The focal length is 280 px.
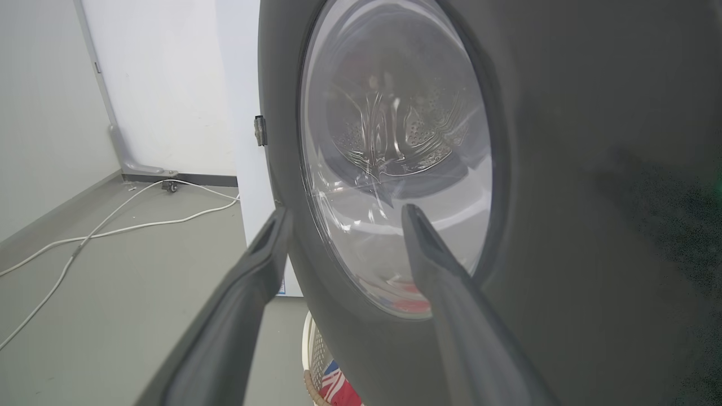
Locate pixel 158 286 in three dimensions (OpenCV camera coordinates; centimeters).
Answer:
(-52.0, 23.8, 71.0)

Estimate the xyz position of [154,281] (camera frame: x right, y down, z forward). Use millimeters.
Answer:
(-540, 228, 725)

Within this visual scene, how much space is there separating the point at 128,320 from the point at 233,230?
1.207ft

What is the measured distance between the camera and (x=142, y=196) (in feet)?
3.489

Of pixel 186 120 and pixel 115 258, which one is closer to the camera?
pixel 115 258

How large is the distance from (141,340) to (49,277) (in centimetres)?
38.0

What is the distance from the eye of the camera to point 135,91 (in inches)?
38.16

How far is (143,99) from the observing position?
38.85 inches

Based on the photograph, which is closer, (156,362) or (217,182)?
(156,362)

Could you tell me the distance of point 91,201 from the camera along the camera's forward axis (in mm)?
961

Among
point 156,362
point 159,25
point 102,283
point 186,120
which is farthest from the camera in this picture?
point 186,120

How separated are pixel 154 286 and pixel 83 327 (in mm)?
158

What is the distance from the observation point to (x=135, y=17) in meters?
0.853

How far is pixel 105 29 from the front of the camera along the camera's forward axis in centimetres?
86.4

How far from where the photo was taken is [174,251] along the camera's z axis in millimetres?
825

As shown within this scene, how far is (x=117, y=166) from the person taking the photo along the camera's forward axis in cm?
107.2

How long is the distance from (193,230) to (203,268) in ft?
0.627

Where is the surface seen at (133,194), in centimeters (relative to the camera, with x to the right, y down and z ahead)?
(-88.5, -0.6, 107.2)

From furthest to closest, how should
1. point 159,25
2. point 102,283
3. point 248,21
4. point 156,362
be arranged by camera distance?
point 159,25 > point 102,283 > point 156,362 > point 248,21

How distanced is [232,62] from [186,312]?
57.9 cm

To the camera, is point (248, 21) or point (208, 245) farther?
point (208, 245)

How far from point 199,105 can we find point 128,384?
0.868 meters

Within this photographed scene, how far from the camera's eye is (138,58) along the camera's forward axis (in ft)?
3.004
